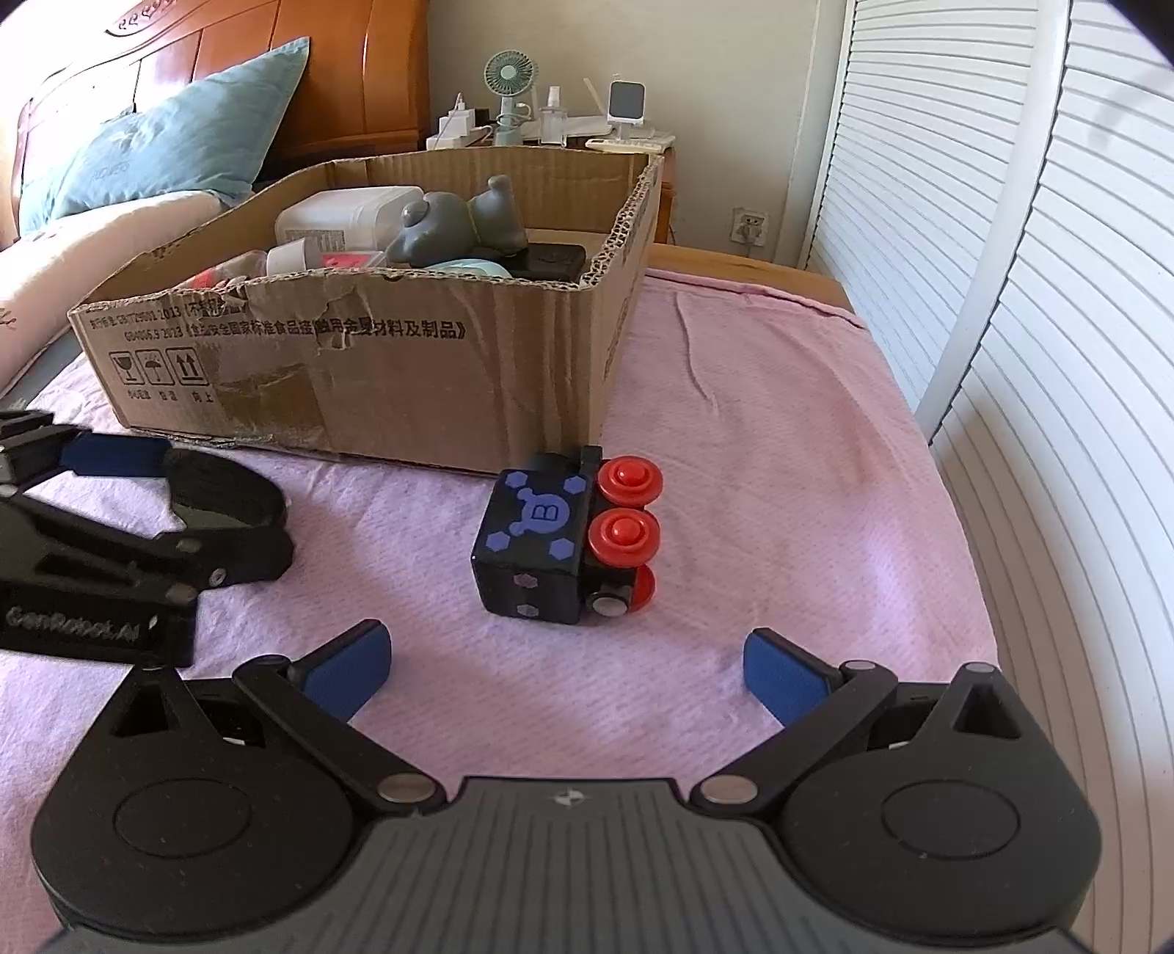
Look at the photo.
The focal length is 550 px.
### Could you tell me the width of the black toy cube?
4.7 cm.

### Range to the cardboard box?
15.9 cm.

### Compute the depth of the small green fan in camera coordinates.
78.1 cm.

